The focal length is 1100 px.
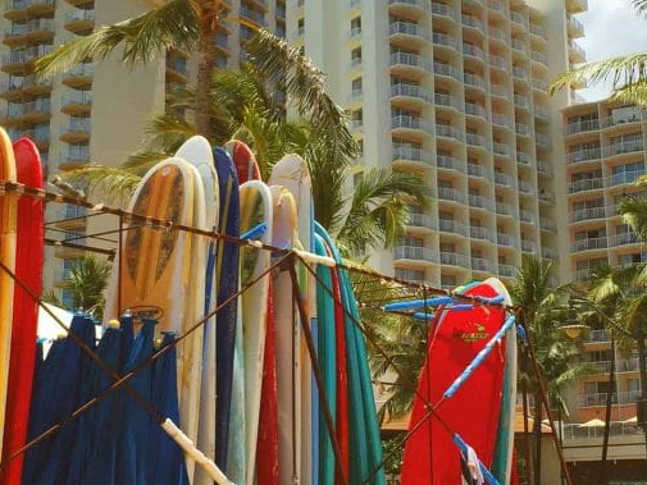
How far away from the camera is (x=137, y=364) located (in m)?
7.11

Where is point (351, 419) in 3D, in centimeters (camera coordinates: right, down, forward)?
(23, 141, 885)

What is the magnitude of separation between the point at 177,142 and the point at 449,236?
45.2 m

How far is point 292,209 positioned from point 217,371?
139cm

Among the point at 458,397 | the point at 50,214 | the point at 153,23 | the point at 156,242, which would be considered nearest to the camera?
the point at 156,242

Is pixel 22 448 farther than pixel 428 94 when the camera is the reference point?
No

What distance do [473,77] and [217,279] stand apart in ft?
203

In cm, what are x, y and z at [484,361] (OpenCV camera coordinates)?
(153, 113, 1043)

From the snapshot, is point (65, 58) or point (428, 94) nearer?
point (65, 58)

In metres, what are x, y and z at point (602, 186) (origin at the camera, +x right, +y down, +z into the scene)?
(17.88, -3.61, 69.71)

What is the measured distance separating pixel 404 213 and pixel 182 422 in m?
15.7

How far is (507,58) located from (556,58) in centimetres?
423

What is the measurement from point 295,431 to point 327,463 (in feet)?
1.68

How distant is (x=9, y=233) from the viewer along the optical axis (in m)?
6.89

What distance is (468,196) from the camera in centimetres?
6490

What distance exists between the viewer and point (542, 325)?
4167 centimetres

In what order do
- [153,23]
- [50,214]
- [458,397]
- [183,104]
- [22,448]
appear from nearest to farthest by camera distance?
[22,448], [458,397], [153,23], [183,104], [50,214]

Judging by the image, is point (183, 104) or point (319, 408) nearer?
point (319, 408)

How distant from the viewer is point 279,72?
698 inches

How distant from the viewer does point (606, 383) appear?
63.0 meters

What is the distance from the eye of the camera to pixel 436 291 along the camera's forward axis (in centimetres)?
975

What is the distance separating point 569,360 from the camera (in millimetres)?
47259

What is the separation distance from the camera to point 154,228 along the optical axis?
7.77 metres
